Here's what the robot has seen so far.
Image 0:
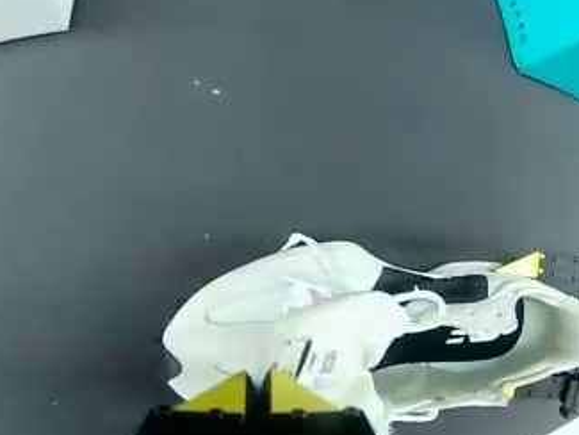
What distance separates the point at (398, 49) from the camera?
28.0 cm
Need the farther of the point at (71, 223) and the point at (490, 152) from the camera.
The point at (490, 152)
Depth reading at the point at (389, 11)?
28.1 cm
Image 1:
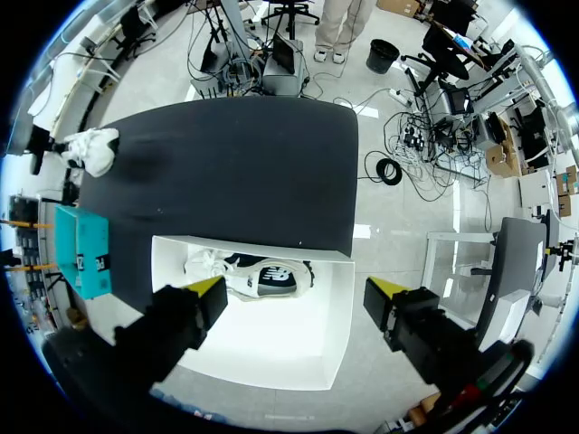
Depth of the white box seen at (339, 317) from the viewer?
33.1 cm
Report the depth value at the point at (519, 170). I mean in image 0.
30.7 cm
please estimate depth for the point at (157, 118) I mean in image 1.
46.2 cm
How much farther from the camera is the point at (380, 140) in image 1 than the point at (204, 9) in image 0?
98.7 cm
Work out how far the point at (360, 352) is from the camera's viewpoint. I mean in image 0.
14.9 cm
